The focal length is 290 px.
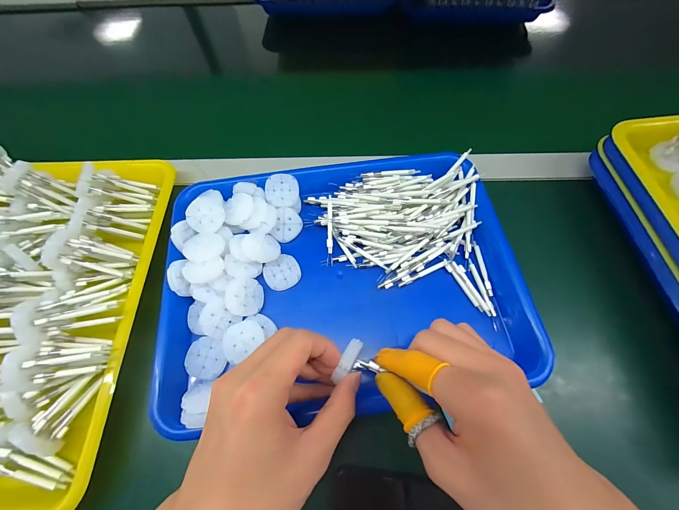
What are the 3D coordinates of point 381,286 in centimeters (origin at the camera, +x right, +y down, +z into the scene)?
(4.1, 3.1, 29.0)

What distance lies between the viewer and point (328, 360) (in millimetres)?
206

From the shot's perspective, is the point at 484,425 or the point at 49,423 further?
the point at 49,423

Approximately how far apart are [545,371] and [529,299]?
6.0 cm

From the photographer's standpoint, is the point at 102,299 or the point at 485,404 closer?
the point at 485,404

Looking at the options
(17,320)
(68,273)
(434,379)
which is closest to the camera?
(434,379)

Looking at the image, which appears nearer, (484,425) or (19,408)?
(484,425)

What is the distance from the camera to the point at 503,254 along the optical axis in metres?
0.290

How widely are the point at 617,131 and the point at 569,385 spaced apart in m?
0.259

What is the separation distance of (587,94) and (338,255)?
165.0 cm

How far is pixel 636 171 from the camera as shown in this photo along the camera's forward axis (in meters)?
0.284

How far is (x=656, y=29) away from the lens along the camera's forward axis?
3.532ft

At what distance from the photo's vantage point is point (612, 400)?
10.00 inches

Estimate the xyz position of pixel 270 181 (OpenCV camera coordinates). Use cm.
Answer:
(-7.2, -7.8, 31.1)

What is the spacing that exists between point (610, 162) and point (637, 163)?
23 millimetres

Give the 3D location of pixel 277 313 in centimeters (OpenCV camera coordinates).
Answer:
(-5.8, 5.5, 27.9)

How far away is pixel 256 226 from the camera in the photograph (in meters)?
0.297

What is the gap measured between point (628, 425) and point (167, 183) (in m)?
0.489

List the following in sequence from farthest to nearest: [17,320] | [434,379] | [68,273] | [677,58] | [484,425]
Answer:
[677,58], [68,273], [17,320], [434,379], [484,425]

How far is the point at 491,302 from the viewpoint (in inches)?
11.10

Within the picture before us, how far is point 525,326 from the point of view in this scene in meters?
0.262

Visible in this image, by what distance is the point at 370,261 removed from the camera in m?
0.295
